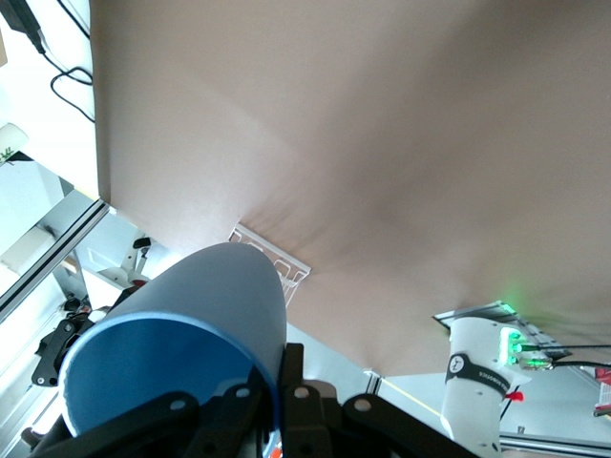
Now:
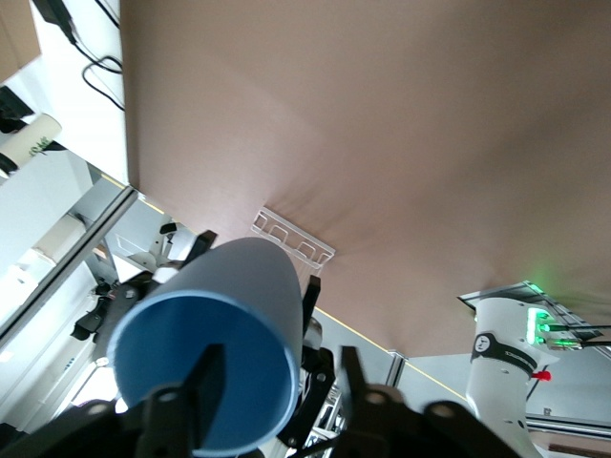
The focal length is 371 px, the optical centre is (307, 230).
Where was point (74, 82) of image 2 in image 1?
[42, 92]
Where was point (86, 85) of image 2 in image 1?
[55, 95]
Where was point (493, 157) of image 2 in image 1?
[465, 179]
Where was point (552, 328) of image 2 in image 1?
[524, 348]
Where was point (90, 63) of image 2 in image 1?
[59, 73]
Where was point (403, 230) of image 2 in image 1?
[378, 249]
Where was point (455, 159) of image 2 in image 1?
[429, 180]
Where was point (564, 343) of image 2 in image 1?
[536, 363]
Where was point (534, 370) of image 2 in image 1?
[507, 391]
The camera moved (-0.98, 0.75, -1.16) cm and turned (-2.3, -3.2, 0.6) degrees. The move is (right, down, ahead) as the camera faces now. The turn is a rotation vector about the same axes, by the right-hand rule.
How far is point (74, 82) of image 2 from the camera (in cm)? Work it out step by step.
Match in image 1: (42, 92)
Lens distortion: small
Without the rotation = (42, 92) rotated by (2.3, 3.2, -0.6) degrees = (67, 83)
Shift in x = 67 - 74 = -7 px, too small to triangulate
Depth by eye ≈ 89.3 cm
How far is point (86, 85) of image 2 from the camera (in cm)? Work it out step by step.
Match in image 1: (55, 95)
Lens distortion: small
Without the rotation = (55, 95) rotated by (2.3, 3.2, -0.6) degrees = (79, 86)
Shift in x = 79 - 86 = -7 px, too small to triangulate
Depth by eye ≈ 87.8 cm
